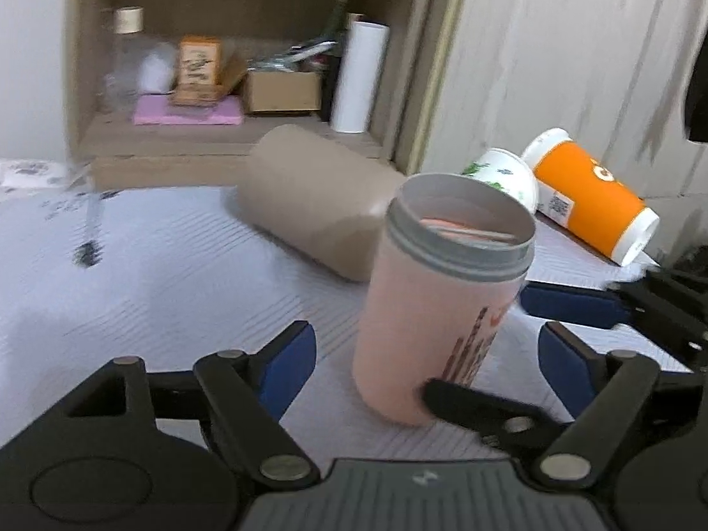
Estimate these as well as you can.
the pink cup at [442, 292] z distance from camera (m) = 0.170
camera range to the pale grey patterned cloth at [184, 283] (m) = 0.263
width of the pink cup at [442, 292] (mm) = 56
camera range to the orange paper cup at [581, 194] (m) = 0.421
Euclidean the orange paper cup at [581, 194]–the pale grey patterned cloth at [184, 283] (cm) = 33.6
